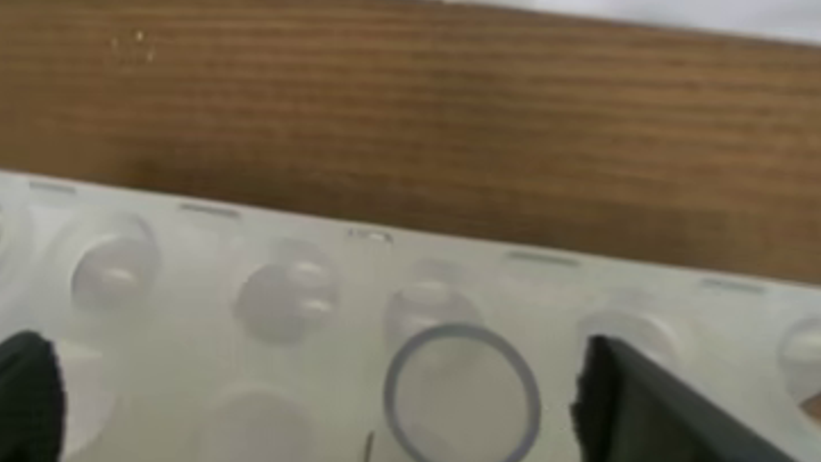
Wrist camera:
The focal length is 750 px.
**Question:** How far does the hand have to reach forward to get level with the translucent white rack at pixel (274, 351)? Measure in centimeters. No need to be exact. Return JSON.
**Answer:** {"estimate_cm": 2}

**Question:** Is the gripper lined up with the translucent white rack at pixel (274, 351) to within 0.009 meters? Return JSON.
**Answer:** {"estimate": false}

